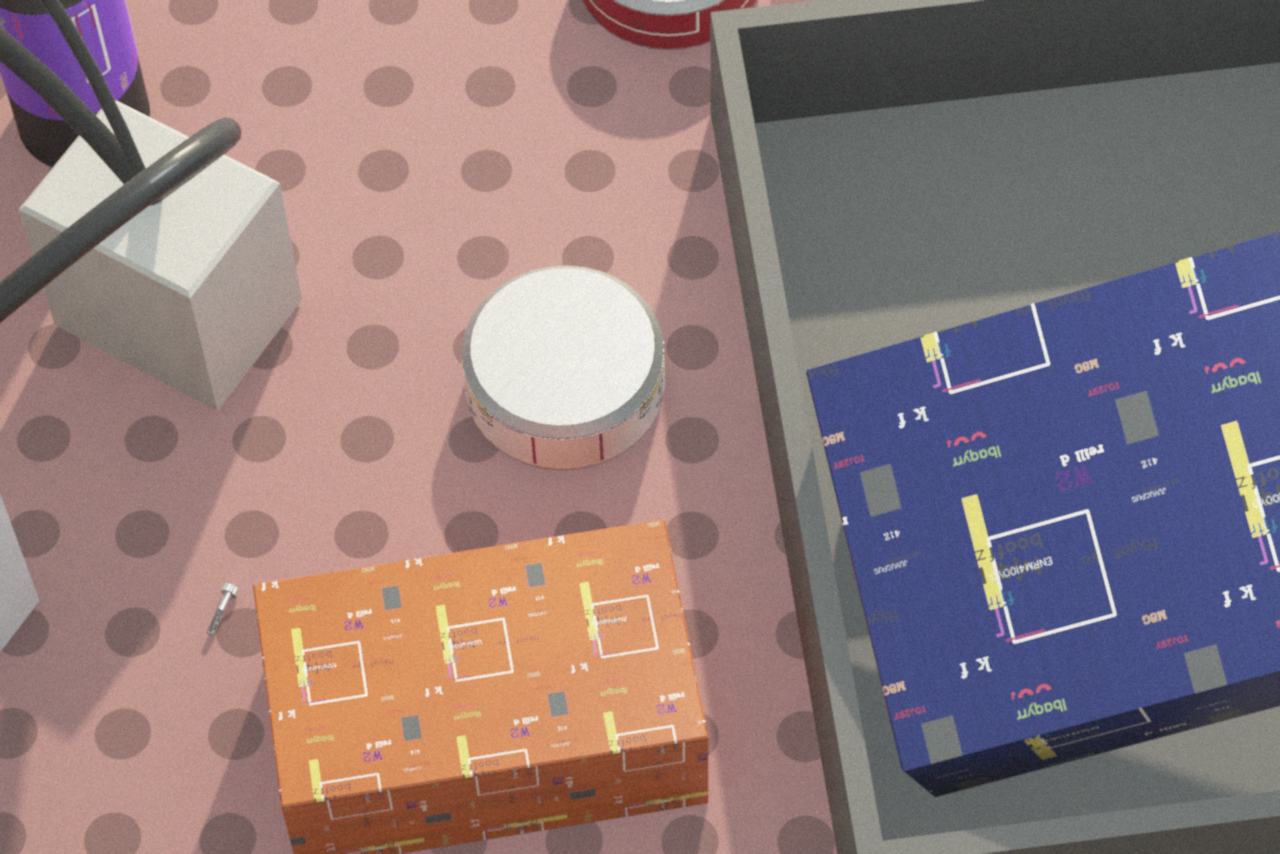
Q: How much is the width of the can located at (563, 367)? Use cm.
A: 8
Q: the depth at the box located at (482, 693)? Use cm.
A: 132
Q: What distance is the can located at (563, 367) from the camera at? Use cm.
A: 143
